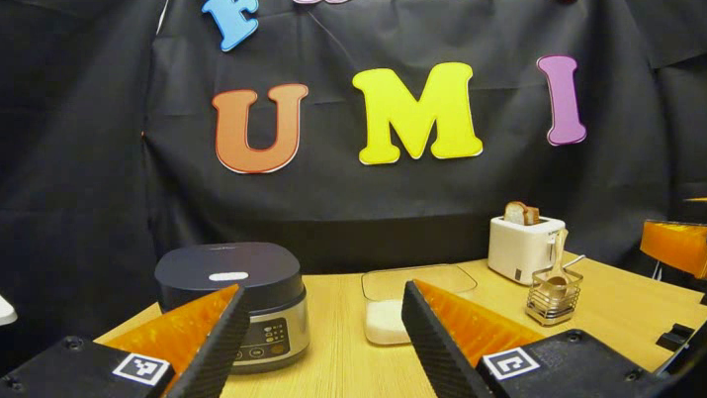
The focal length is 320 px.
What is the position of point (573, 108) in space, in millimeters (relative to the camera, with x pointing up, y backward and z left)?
(242, -648, -591)

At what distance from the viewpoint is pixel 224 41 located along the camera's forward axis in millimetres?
834

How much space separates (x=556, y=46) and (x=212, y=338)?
3.209 feet

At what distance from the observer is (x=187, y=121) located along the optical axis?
2.730 feet

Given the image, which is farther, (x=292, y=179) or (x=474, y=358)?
(x=292, y=179)

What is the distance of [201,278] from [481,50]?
83.7cm

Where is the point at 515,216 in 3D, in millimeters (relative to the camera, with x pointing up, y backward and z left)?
(-55, -640, -365)

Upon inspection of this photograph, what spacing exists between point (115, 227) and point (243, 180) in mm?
454

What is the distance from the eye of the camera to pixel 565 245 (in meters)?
0.733

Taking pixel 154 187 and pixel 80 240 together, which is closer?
pixel 80 240

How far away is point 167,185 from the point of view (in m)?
0.860

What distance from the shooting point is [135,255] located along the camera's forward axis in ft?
2.624

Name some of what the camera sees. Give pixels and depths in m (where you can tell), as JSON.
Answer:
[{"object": "rice cooker", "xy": [243, 269], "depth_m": 0.370}, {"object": "white toaster", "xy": [524, 244], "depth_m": 0.584}, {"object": "wire chopstick holder", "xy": [554, 294]}]

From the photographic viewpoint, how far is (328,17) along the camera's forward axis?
759mm

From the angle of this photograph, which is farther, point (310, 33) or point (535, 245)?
point (310, 33)

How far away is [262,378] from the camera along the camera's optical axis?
35.4 cm

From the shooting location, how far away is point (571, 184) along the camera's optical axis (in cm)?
69.9

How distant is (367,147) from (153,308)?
0.669 m
